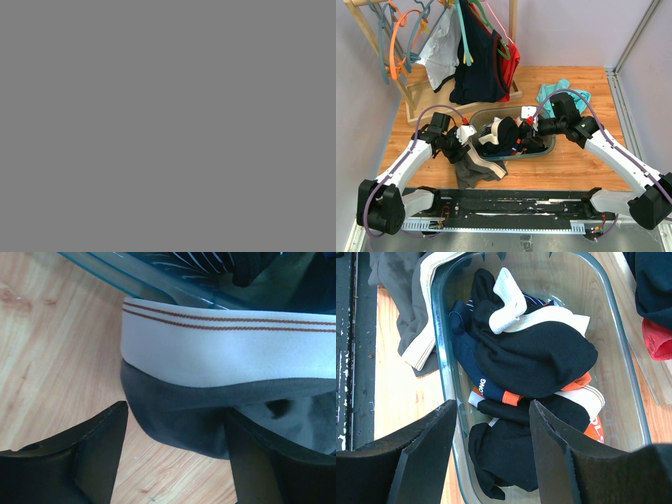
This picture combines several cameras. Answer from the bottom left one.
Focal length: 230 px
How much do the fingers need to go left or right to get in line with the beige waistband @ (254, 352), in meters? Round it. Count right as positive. 0.03
